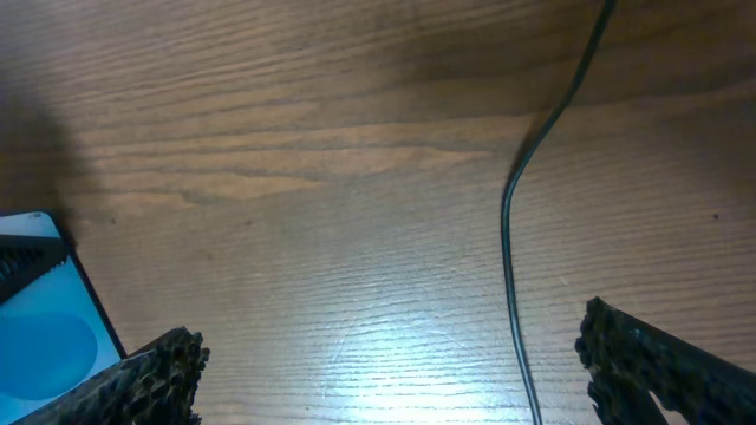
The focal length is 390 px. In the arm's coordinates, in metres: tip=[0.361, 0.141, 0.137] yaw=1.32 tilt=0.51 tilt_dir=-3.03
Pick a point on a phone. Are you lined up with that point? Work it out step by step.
Phone: pixel (62, 346)
Where the gripper would land: (421, 277)
Offset right in the image ≈ -0.239 m
Offset up in the image ≈ -0.052 m
Image right, in the arm's axes = (cos(yaw), sin(yaw)) = (cos(1.32), sin(1.32)) = (0.248, 0.969)
Image up, in the arm's axes = (-sin(yaw), cos(yaw)) = (-0.969, 0.248)
Move = offset right × image right + offset up × image up = -0.239 × (0.248, 0.969) + (-0.052) × (-0.969, 0.248) = (-0.009, -0.244) m
New position = tip + move = (0.361, 0.141) + (-0.009, -0.244) = (0.352, -0.103) m
Length of the move = √((-0.009)² + (-0.244)²) = 0.244 m
Lined up (within 0.02 m)? 0.244 ≥ 0.02, so no
